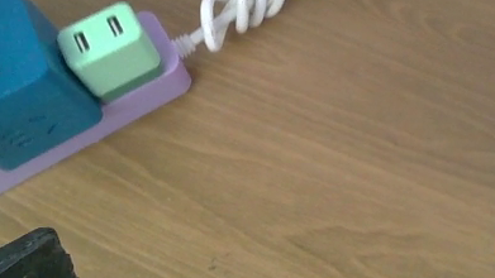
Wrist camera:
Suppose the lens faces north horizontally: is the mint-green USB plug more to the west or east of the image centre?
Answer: west
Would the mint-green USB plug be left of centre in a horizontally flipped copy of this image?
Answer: no
